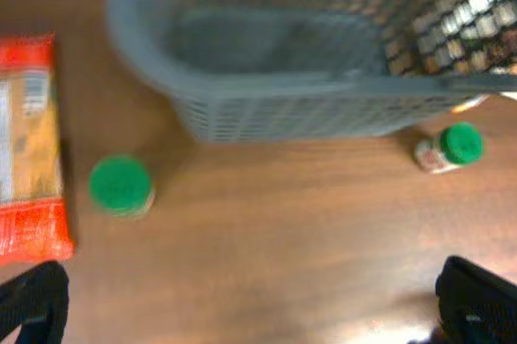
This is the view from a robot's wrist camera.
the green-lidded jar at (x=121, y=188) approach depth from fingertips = 25.6 centimetres
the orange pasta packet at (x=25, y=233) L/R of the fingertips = left
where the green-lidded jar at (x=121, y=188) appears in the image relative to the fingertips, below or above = above
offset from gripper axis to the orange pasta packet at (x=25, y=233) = 30.0 centimetres left and 17.5 centimetres down
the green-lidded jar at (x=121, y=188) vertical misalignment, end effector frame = 11.9 centimetres down
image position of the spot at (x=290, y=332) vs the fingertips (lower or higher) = lower
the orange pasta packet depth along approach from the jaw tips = 24.3 centimetres
